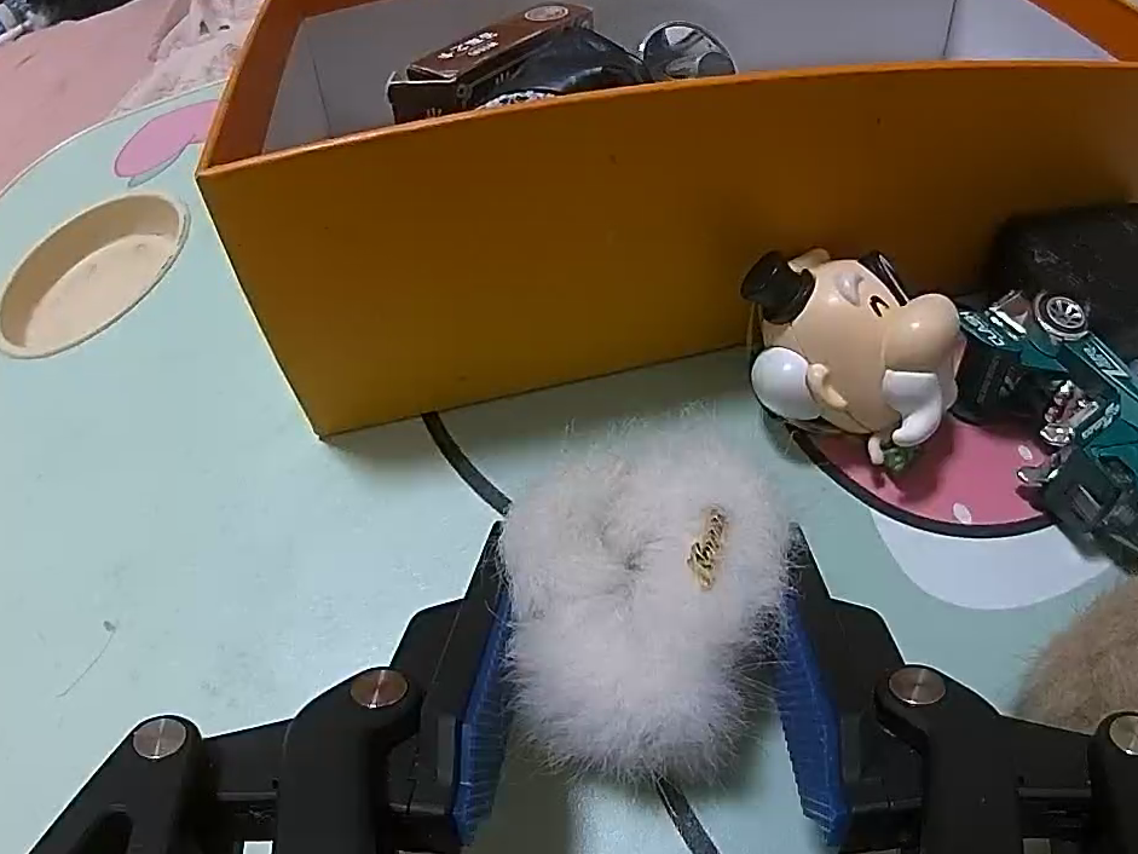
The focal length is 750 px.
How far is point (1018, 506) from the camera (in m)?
0.143
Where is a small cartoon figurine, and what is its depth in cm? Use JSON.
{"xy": [855, 352], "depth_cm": 13.3}
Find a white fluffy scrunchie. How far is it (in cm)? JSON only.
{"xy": [640, 598], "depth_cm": 10.4}
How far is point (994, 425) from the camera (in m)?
0.156
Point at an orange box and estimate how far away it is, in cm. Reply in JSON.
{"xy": [935, 80], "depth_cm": 13.0}
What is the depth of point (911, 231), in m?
0.161
